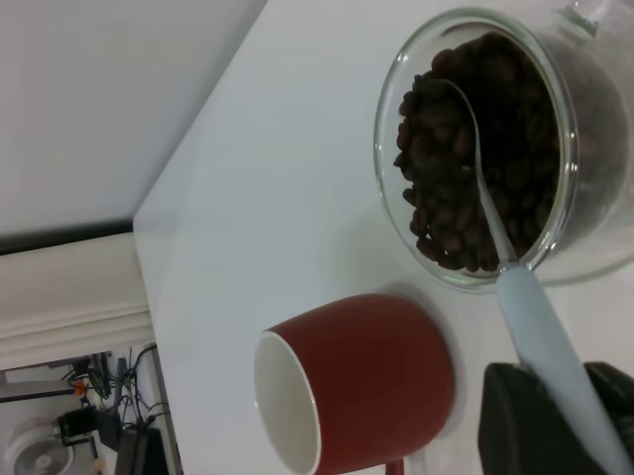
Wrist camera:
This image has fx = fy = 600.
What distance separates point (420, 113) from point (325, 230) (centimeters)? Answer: ~21.9 centimeters
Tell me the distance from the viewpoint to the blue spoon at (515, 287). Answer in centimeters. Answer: ~13.6 centimeters
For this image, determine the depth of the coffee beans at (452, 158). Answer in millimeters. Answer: ~203 millimeters
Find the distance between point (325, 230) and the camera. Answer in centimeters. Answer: ~42.6 centimeters
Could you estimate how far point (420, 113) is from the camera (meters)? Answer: ~0.212 meters
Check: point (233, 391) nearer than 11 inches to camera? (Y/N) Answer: N
